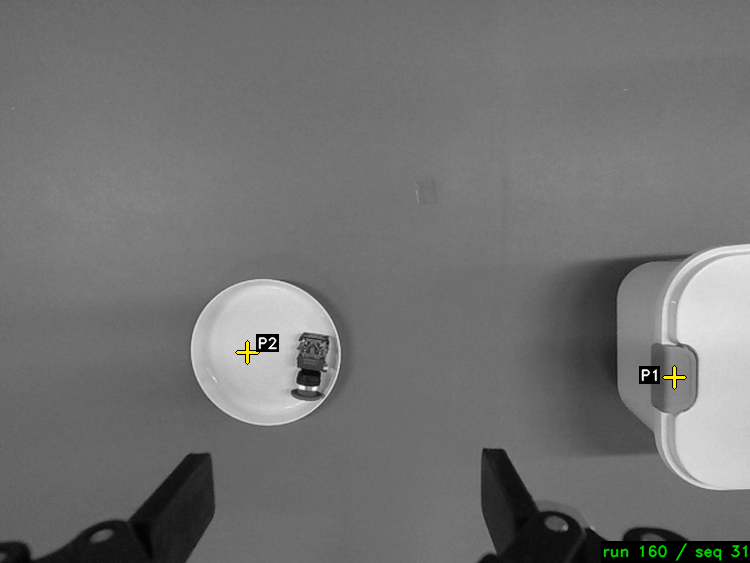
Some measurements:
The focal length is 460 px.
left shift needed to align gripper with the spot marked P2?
yes
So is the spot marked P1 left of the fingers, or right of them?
right
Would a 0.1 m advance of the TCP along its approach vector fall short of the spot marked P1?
yes
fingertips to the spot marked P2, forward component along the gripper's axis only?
0.406 m
